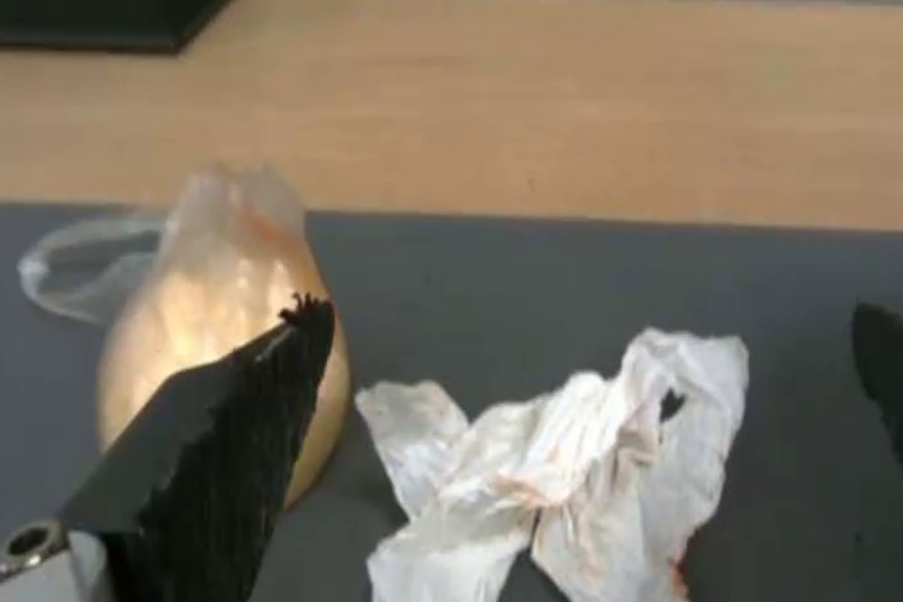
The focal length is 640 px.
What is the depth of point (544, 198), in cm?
34.2
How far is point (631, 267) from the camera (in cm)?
30.1
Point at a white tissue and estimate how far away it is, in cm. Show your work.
Position in the image: (618, 486)
Opposite edges: (382, 459), (700, 524)
Apparent span = √((700 − 382)² + (524 − 459)²) = 325 px
Actual span ≈ 10.4 cm
Distance from the camera = focal length × actual span / apparent span = 640 × 10.4 / 325 = 20.5 cm
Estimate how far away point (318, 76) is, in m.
0.427
